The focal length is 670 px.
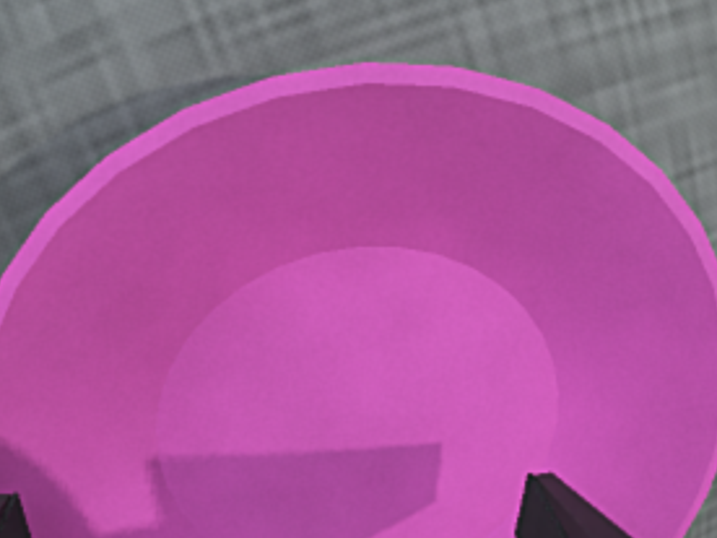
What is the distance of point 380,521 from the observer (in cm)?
14.6

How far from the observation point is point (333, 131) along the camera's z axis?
0.329ft

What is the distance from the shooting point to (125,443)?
0.127 m

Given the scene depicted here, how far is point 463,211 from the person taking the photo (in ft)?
0.386

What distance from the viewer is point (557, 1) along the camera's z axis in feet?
0.381

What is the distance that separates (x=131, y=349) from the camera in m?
0.119

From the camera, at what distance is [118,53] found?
0.109m

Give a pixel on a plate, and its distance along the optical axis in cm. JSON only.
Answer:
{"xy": [346, 385], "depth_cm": 13.2}
